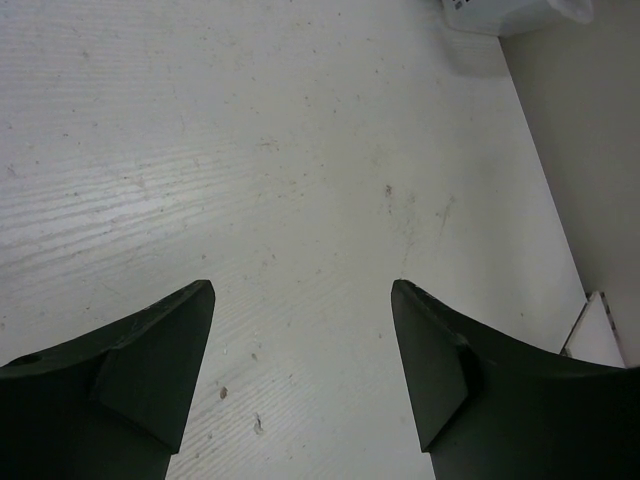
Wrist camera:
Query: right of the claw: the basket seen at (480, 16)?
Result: yep
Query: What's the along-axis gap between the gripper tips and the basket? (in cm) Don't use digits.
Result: thirty-eight centimetres
